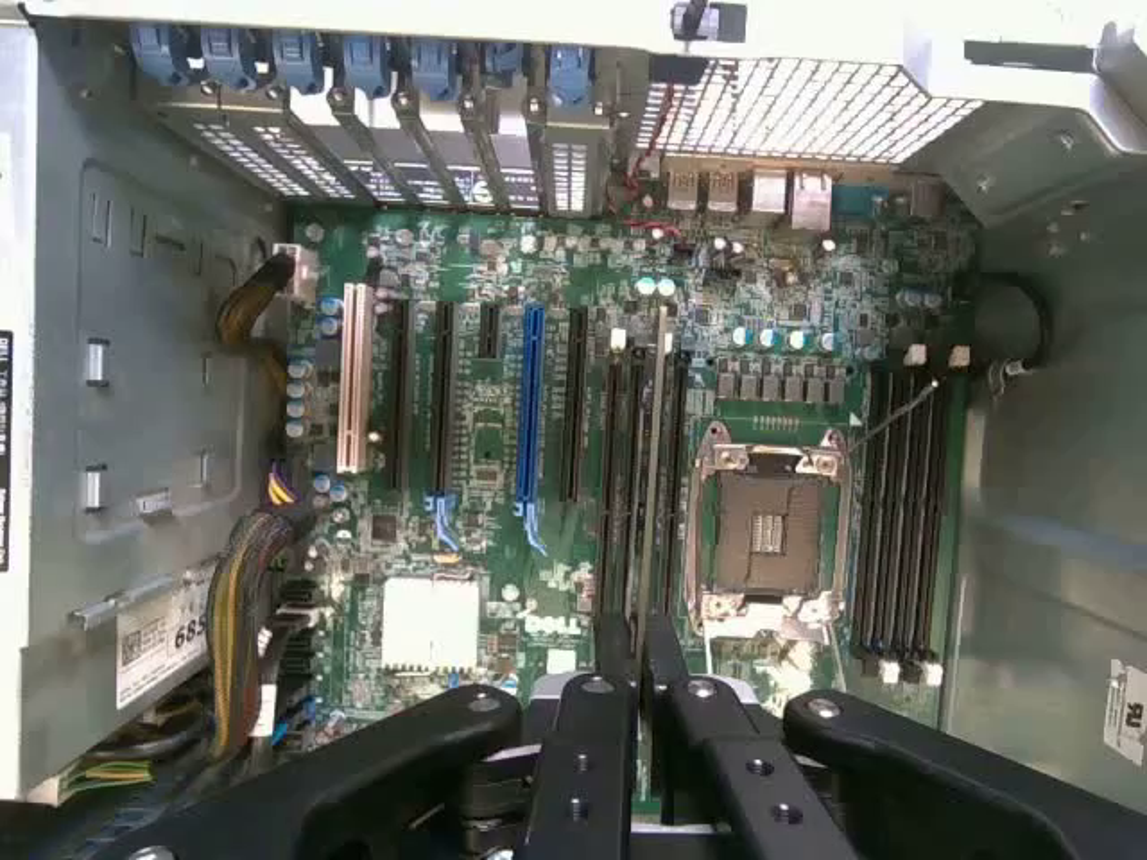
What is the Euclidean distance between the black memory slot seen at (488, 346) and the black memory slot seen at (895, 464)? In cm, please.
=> About 19.9 cm.
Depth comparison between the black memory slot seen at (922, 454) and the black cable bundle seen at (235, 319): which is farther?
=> The black memory slot.
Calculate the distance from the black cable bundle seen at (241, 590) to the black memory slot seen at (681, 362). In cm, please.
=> About 20.4 cm.
